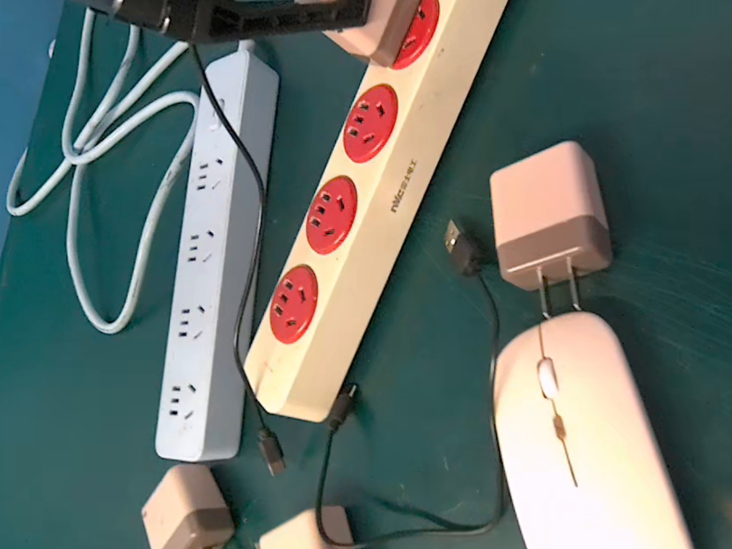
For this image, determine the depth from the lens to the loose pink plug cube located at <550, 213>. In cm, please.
about 23.0 cm
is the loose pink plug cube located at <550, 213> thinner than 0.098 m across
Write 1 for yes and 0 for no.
1
